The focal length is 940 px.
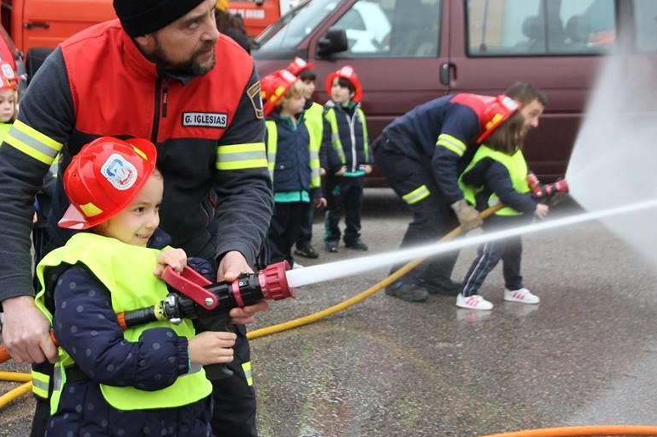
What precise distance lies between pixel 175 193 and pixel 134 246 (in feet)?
1.09

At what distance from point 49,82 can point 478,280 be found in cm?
391

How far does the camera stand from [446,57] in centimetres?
839

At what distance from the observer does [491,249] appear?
19.1 feet

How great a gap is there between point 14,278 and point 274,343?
290 cm

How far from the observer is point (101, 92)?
239 centimetres

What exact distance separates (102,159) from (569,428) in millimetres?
2367

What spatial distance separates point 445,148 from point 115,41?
3577mm

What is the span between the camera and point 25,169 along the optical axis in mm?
2345

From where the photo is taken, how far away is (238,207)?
8.62ft

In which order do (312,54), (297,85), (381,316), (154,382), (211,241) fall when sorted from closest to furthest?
(154,382)
(211,241)
(381,316)
(297,85)
(312,54)

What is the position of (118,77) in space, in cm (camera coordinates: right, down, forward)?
(-53, -36, 239)

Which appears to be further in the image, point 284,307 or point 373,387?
point 284,307

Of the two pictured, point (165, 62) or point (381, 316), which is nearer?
point (165, 62)

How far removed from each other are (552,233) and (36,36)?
5833 millimetres

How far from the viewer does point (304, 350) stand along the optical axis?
16.3 ft

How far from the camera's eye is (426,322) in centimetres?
554

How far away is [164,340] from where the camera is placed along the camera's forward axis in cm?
216

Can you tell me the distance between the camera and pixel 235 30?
5.94 m

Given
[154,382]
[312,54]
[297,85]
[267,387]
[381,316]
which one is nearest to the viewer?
[154,382]

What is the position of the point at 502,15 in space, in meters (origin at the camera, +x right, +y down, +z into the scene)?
(1.58, -1.84, 8.48)

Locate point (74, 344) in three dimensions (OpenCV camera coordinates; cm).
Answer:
(-58, 29, 215)
